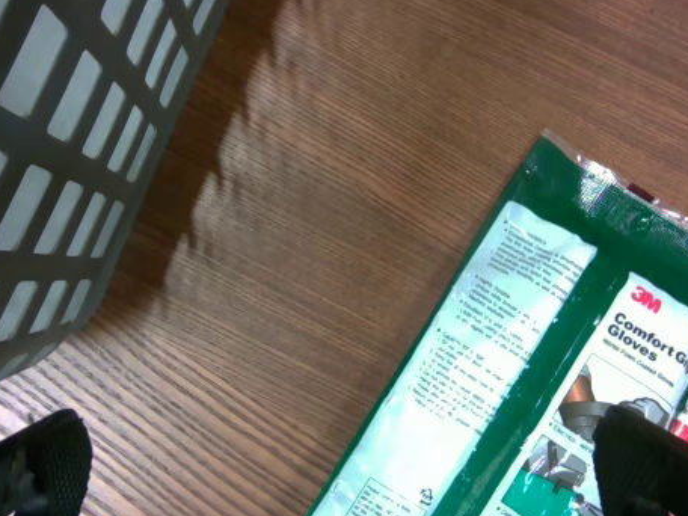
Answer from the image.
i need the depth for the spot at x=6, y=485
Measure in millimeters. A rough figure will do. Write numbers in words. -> Seventy-one millimetres.
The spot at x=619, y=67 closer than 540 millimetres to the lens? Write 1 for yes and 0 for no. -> 1
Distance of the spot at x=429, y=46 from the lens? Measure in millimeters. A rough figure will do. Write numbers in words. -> Two hundred seventy millimetres.
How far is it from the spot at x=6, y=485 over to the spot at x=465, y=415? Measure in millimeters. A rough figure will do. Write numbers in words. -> Two hundred five millimetres.
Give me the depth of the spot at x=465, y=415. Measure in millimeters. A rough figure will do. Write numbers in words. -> Two hundred thirty-nine millimetres.
